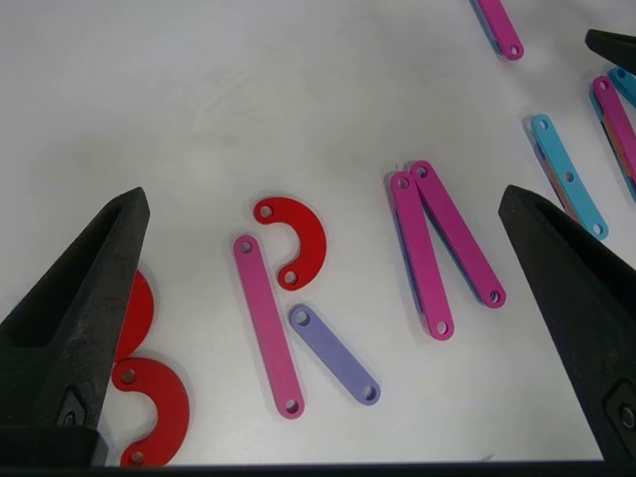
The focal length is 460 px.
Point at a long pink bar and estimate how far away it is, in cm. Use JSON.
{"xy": [407, 202], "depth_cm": 34.7}
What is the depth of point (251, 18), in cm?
36.0
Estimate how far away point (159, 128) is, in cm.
32.7
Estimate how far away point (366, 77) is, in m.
0.374
